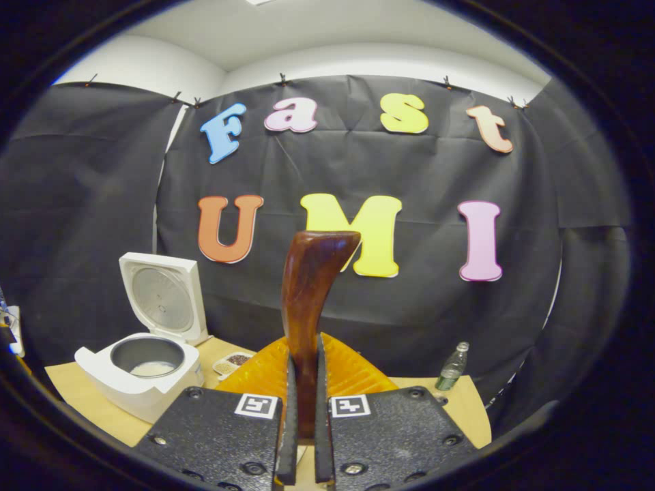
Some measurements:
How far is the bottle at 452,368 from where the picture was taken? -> About 403 mm.
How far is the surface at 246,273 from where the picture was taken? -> About 777 mm.
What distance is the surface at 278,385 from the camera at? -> About 80 mm.
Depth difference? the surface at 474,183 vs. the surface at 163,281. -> About 282 mm.
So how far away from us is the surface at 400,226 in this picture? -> About 721 mm.
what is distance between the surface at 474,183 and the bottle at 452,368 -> About 719 mm.
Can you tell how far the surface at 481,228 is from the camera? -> About 635 mm.
